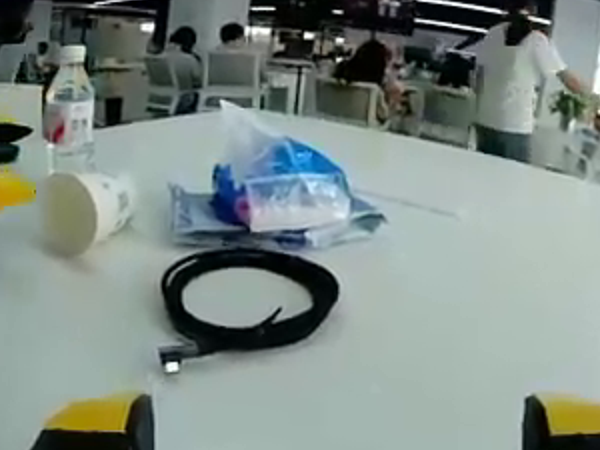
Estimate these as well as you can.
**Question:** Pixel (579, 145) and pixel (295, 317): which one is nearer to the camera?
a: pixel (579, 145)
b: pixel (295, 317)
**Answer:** b

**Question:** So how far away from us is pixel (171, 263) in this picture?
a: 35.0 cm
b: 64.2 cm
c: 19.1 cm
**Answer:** a

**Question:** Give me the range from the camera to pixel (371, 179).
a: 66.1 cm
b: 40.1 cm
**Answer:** a

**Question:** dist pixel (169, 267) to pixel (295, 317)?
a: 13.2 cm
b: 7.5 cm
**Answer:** a

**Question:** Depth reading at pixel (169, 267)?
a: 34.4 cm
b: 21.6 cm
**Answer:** a

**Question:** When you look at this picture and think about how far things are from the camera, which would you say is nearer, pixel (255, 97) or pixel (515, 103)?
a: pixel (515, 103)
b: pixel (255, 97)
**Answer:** a

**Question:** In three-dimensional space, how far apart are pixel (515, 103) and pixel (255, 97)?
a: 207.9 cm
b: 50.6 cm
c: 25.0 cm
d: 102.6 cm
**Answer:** a

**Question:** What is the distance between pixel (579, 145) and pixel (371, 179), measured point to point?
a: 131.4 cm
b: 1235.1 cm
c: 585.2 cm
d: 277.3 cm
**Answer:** d

